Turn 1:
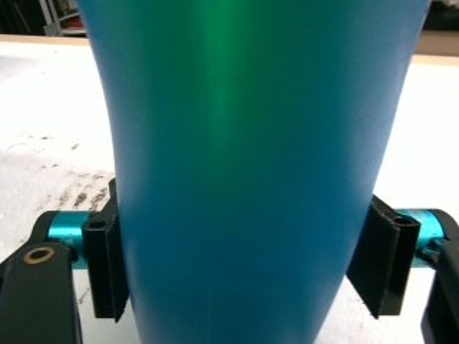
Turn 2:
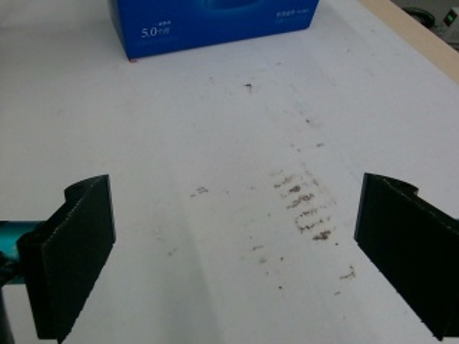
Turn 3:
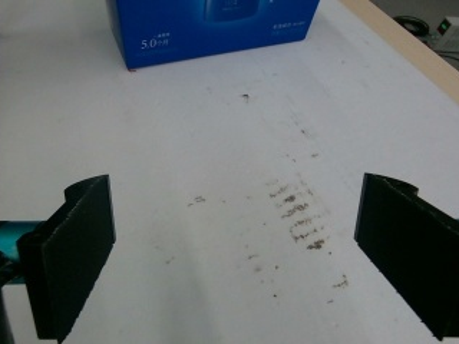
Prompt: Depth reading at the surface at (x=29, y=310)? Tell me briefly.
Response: About 20.3 centimeters from the camera.

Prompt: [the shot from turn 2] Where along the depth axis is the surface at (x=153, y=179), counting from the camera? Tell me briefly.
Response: Close to 26.6 centimeters.

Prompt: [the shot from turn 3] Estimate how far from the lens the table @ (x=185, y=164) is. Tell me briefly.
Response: Maybe 29.1 centimeters.

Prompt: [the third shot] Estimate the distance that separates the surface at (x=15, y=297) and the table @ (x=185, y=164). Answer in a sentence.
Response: They're about 16.9 centimeters apart.

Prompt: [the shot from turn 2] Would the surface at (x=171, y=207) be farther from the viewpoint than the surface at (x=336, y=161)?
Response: No

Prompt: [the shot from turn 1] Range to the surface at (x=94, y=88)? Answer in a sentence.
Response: The depth is 30.5 centimeters.

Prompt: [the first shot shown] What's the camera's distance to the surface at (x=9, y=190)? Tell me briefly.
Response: Maybe 18.9 centimeters.

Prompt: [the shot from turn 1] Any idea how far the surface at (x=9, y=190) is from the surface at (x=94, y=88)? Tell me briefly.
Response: Straight line: 15.1 centimeters.

